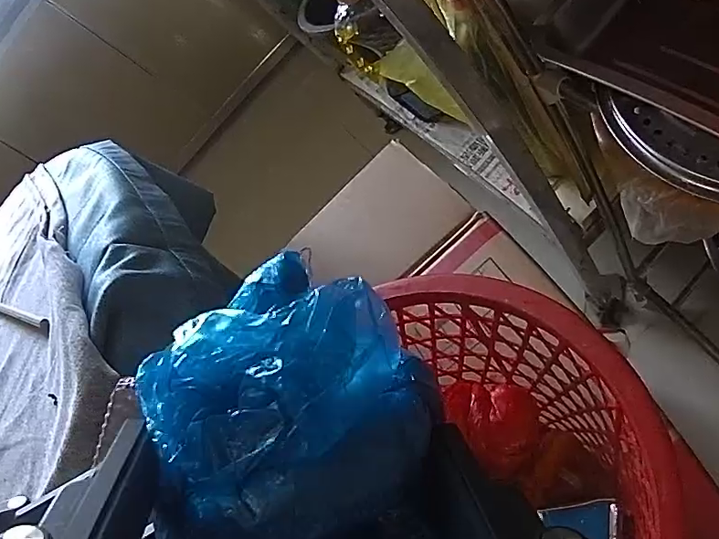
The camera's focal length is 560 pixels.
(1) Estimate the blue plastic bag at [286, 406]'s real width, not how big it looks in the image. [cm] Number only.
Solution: 6.0
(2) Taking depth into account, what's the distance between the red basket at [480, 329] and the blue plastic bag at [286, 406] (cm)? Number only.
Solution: 17.3
